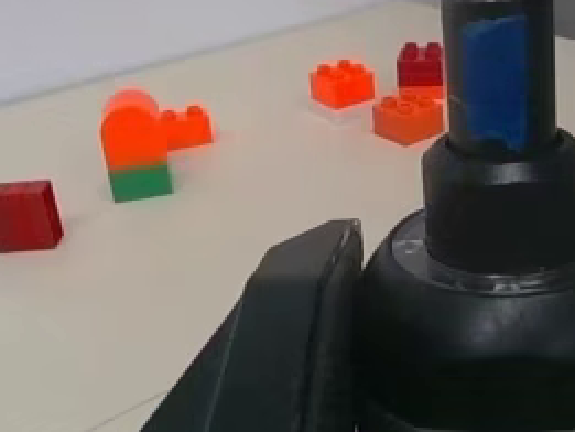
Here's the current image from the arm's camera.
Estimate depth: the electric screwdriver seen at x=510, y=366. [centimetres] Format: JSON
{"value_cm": 7.6}
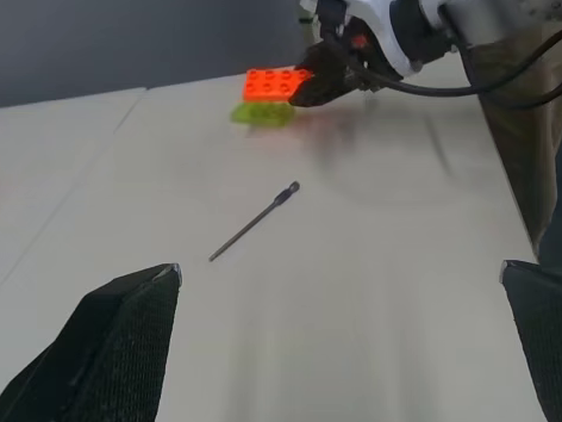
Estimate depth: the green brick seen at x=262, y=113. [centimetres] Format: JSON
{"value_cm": 47.8}
